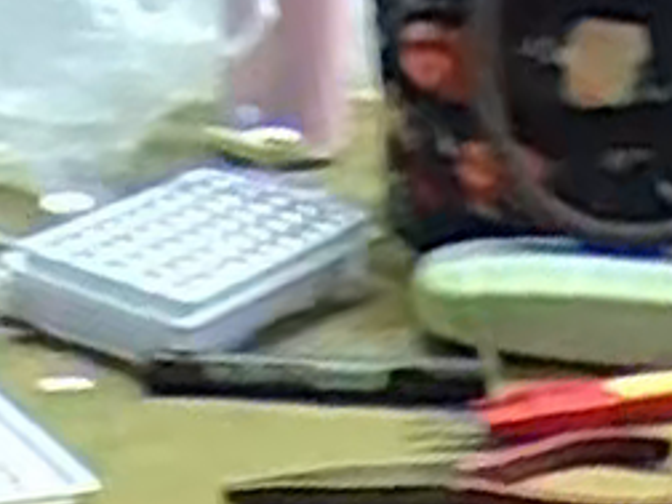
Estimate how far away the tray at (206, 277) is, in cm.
76.9
